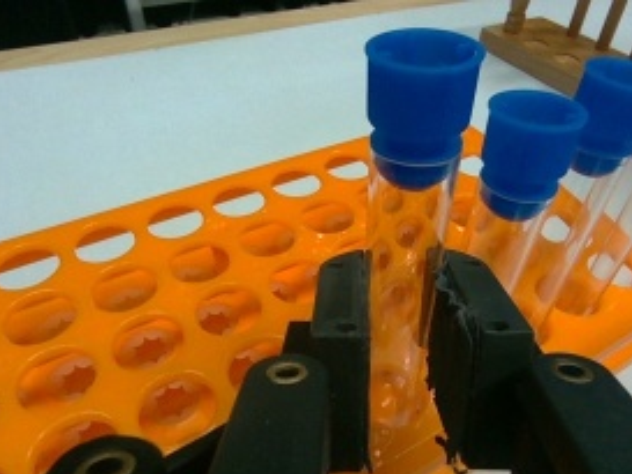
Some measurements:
approx. length of the blue cap located at (x=547, y=114) (m)	0.021
depth at the blue-capped tube located at (x=401, y=227) (m)	0.079
